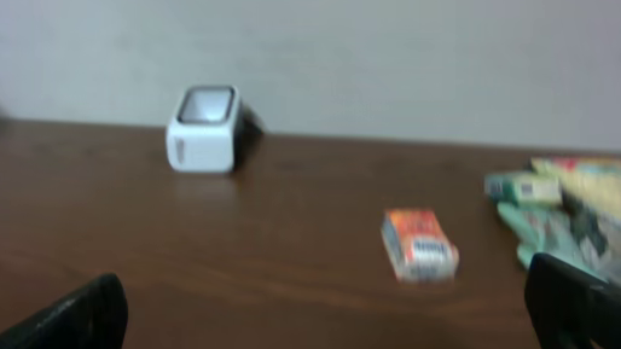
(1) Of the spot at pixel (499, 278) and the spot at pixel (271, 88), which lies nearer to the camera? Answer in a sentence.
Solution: Comparing the spot at pixel (499, 278) and the spot at pixel (271, 88), the smaller distance from the camera belongs to the spot at pixel (499, 278).
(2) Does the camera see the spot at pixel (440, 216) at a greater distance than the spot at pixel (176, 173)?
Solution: No.
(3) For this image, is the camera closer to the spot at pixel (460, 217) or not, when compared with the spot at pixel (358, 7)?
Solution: Yes.
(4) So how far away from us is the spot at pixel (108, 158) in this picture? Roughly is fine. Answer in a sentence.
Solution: The spot at pixel (108, 158) sits 58cm from the camera.
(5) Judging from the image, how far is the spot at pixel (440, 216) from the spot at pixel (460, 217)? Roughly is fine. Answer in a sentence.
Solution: The segment joining the spot at pixel (440, 216) and the spot at pixel (460, 217) has a length of 2cm.
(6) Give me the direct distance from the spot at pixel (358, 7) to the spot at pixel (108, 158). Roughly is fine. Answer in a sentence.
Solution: Going straight from the spot at pixel (358, 7) to the spot at pixel (108, 158) covers 42cm.
